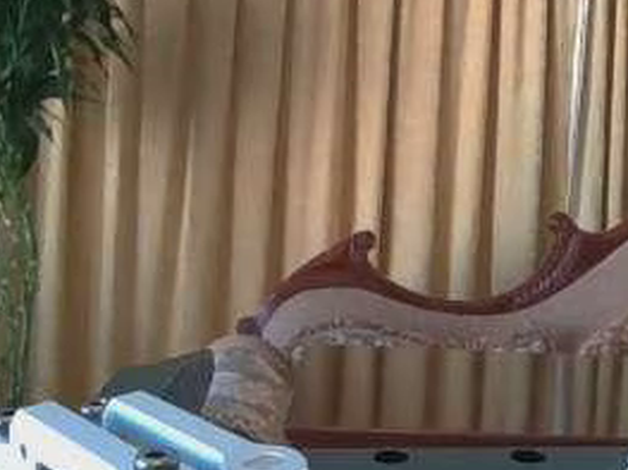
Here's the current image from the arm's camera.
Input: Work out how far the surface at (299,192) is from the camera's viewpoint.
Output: About 322.9 cm.
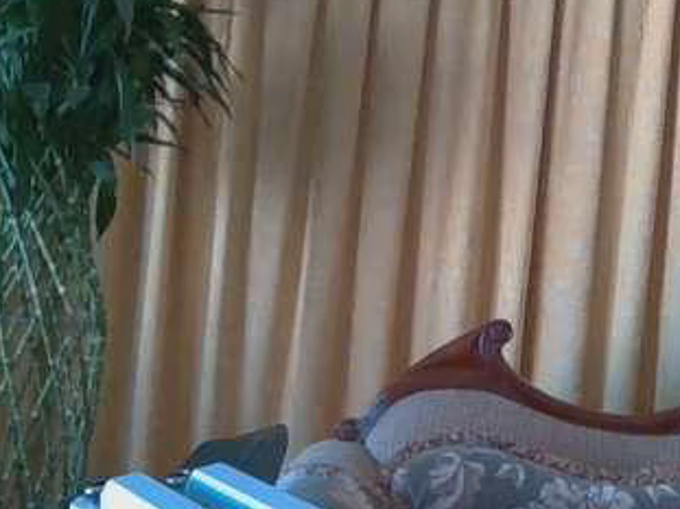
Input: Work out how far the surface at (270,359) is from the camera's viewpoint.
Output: About 261.8 cm.
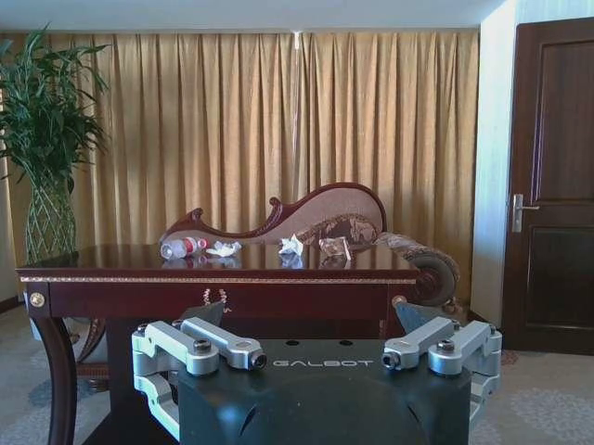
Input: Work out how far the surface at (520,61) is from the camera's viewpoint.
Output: About 218.7 cm.
